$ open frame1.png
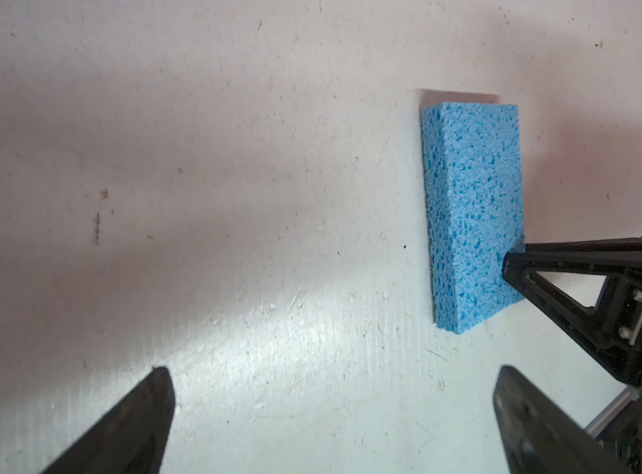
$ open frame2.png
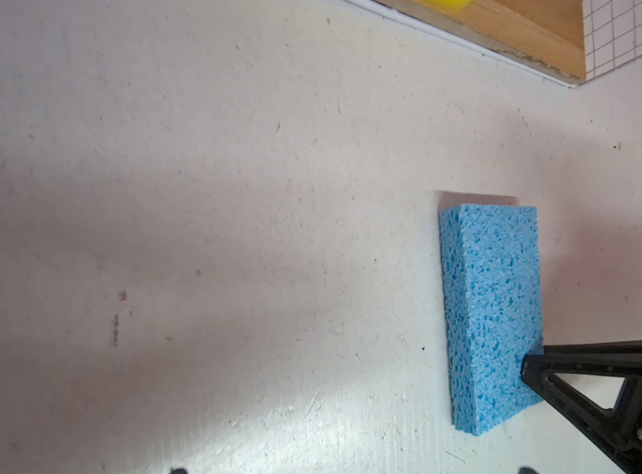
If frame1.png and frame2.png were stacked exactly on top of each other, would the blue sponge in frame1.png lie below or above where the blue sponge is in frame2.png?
above

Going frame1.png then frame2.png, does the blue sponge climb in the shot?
no

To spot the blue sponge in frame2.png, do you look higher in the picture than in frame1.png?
no

